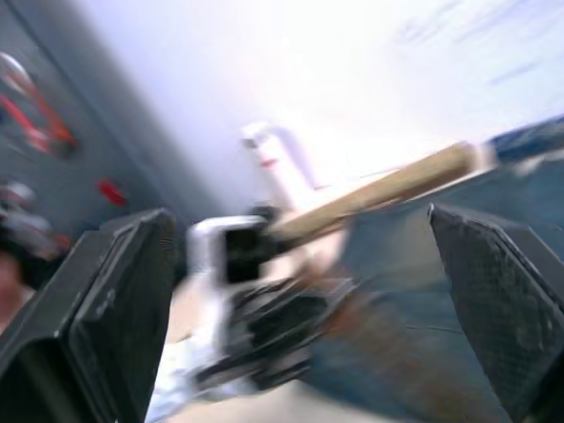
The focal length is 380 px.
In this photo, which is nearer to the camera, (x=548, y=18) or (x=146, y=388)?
(x=146, y=388)

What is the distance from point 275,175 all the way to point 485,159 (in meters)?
0.429

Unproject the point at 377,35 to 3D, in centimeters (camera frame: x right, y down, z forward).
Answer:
(16.5, -30.4, 64.7)

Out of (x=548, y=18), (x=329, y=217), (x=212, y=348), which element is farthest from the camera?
(x=329, y=217)

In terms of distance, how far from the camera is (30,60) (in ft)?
3.230

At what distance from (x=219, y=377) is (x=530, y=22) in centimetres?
61.2

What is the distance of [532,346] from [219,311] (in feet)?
0.679

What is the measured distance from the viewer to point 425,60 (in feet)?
2.063

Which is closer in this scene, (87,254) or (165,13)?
(87,254)

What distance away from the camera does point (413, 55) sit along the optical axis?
2.080 ft

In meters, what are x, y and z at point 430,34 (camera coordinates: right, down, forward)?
(0.239, -0.285, 0.602)

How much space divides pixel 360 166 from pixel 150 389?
78.0 centimetres

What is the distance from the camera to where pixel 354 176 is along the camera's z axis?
84.2 centimetres

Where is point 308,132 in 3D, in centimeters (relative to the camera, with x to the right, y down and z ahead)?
(5.9, -17.6, 83.9)

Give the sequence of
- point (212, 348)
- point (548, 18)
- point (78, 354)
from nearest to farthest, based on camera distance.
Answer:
point (78, 354) → point (212, 348) → point (548, 18)

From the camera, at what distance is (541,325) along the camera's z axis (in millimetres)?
62

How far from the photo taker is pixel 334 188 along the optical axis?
2.893 feet

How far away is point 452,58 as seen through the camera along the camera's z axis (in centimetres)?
60.5

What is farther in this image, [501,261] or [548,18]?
[548,18]

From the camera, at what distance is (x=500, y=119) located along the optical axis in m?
0.618

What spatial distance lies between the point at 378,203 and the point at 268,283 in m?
0.448

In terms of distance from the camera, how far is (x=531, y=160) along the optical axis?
0.531 m
